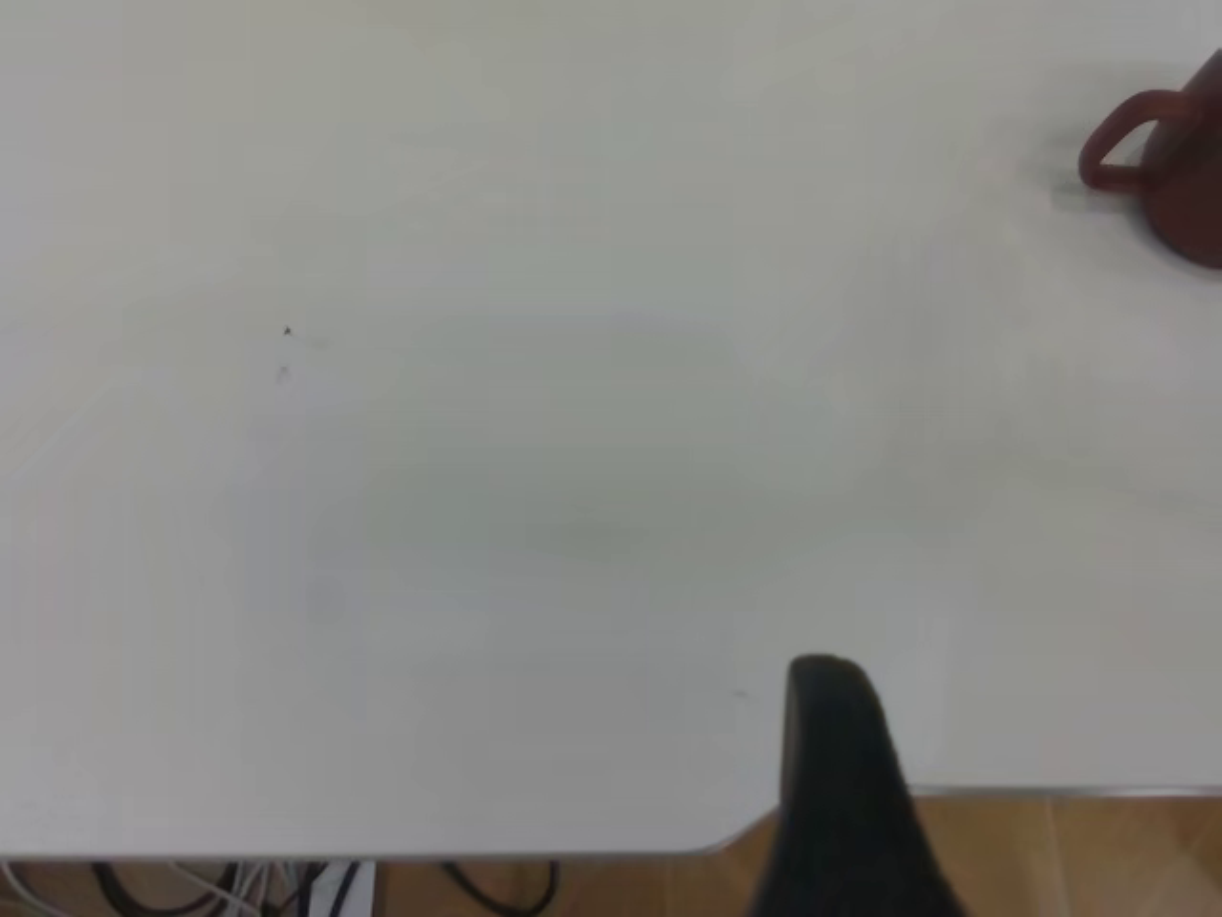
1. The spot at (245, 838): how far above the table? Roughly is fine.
0 cm
